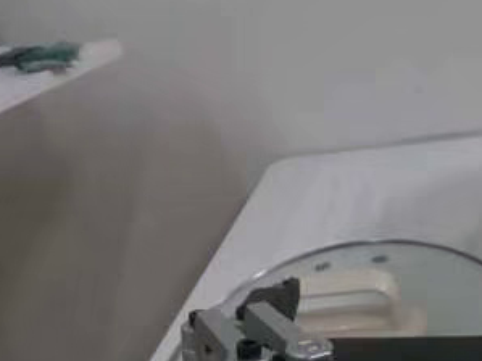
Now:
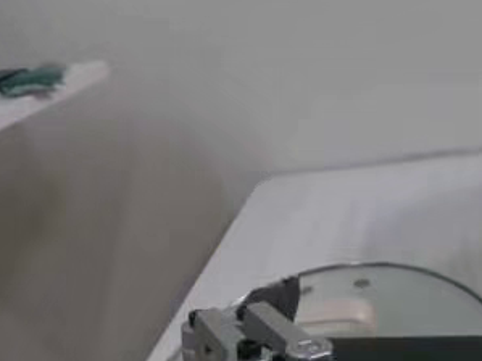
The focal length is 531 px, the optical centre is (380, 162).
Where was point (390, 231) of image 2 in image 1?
[406, 210]
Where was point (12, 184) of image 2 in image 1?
[25, 166]
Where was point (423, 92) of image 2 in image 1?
[437, 72]
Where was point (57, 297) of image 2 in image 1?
[70, 279]
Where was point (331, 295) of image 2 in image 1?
[350, 269]
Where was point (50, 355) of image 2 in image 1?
[64, 337]
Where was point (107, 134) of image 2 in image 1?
[120, 116]
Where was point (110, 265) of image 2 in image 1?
[123, 247]
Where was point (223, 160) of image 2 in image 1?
[236, 142]
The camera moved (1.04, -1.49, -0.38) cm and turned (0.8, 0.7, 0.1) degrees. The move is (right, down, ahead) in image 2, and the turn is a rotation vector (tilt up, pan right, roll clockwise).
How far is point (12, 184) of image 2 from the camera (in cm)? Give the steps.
In image 1: (25, 166)
Lens distortion: too large to triangulate
Depth ~ 79.8 cm
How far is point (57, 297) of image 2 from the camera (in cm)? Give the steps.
In image 1: (70, 279)
Lens distortion: small
With the camera's turn undone = (70, 279) rotated by (-0.8, -0.7, -0.1) degrees = (60, 288)
Parallax in y = 288 - 297 = -9 px, too small to triangulate
Depth ~ 88.7 cm
